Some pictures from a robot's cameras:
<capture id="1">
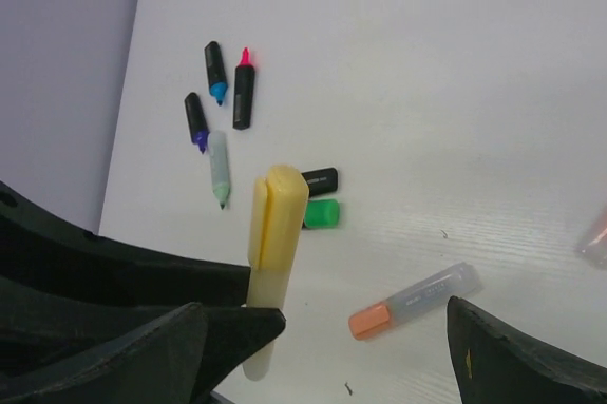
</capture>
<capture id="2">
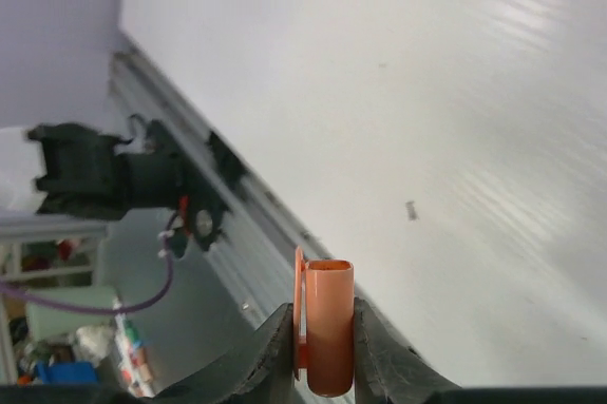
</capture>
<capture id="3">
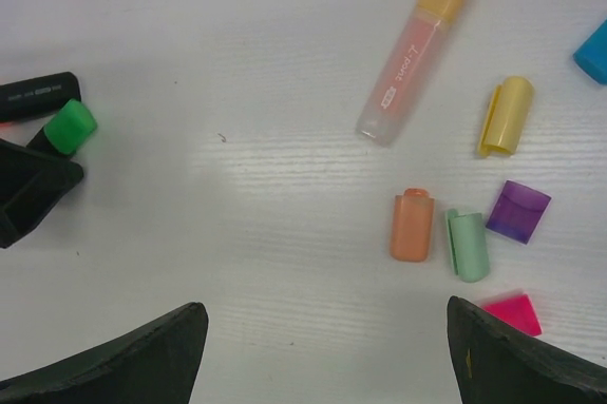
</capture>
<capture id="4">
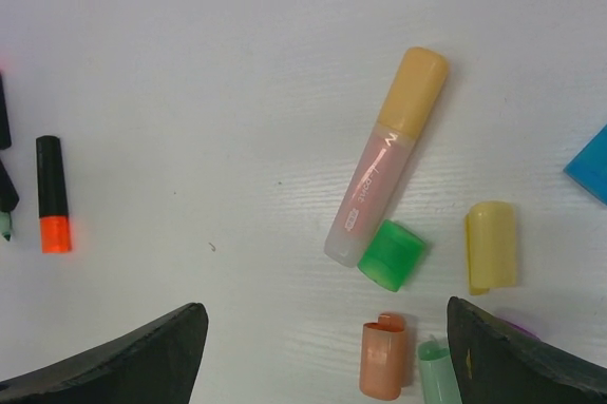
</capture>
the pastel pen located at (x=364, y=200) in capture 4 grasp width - 2.4 centimetres.
